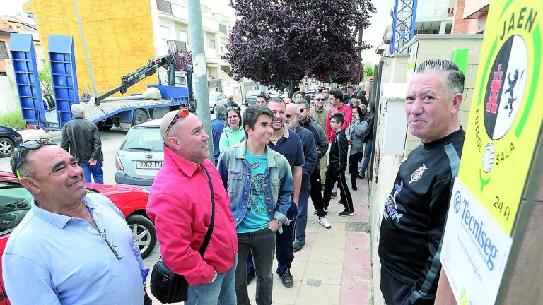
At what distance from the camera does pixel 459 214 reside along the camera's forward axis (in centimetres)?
81

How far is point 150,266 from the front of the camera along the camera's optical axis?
383 cm

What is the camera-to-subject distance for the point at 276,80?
13.2 meters

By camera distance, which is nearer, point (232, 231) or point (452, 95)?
point (452, 95)

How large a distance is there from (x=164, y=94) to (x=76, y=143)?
11198 millimetres

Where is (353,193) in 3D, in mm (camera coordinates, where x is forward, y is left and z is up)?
(6137, -1691, -842)

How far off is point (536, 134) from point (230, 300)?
2.33 m

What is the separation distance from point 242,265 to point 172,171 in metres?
1.14

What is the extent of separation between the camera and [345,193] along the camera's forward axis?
4.98 meters

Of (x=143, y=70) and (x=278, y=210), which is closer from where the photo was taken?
(x=278, y=210)

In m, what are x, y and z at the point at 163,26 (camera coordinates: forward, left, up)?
(28.36, 10.32, 12.08)

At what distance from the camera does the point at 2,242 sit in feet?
7.59

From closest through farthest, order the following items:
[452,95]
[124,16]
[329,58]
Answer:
[452,95], [329,58], [124,16]

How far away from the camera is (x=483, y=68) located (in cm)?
76

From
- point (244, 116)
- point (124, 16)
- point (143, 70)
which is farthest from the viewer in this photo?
point (124, 16)

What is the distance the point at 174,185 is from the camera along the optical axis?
1769 mm

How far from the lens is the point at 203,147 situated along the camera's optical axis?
197 centimetres

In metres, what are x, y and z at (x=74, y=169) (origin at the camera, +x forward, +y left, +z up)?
(1.65, 1.09, -0.10)

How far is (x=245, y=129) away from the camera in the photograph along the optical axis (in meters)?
2.59

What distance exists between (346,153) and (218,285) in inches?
129

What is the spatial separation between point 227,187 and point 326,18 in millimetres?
10487

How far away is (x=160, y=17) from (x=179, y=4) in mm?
4069

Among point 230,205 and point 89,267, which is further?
point 230,205
